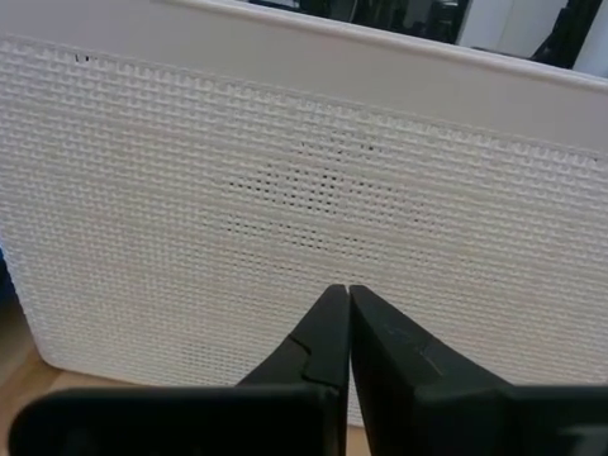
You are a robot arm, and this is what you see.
The 3D distance between point column 436, row 93 and point column 51, row 316 comes to 22.3 cm.
The distance from point column 151, row 281 to point column 33, row 158 is 7.4 cm.
The distance between the camera and point column 160, row 341 comes out to 22.7 cm.
The distance from the camera to point column 51, row 316 is 22.5 cm.
Of point column 33, row 158 and point column 151, row 281, the one sitting further away is point column 151, row 281.
The distance between the camera and point column 504, row 399 comes out to 3.5 cm.
The distance between the lens and point column 124, row 172 is 17.7 cm.
